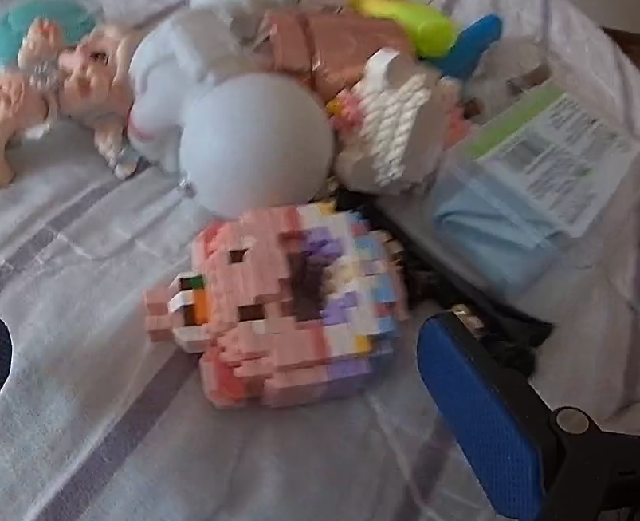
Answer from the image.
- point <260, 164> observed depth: 12.7 cm
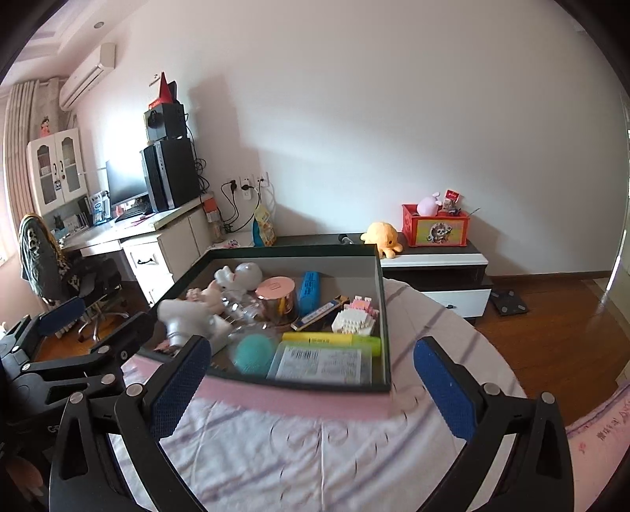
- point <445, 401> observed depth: 7.6 cm
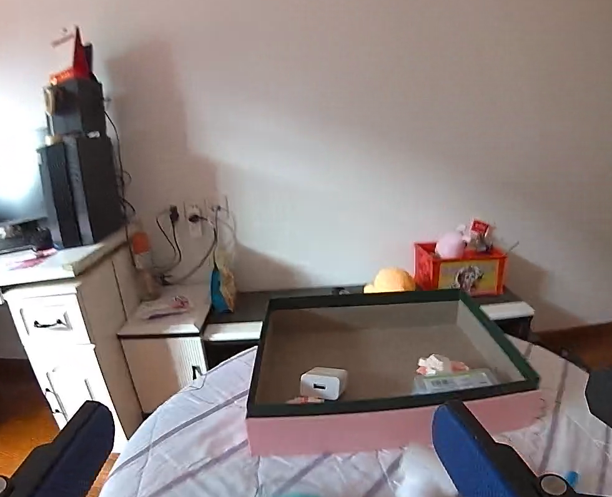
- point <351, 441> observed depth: 30.7 cm
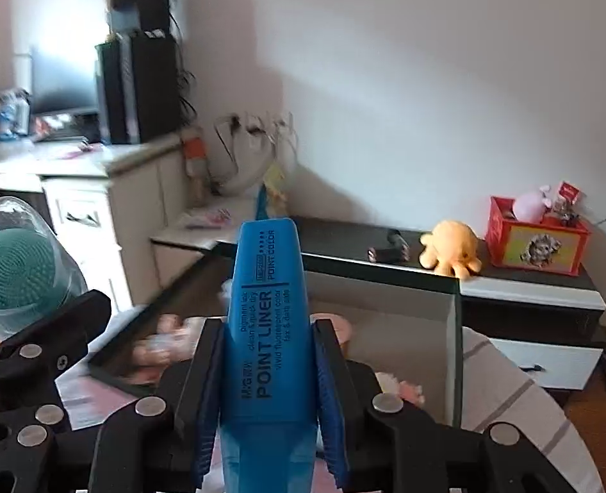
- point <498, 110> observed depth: 113.4 cm
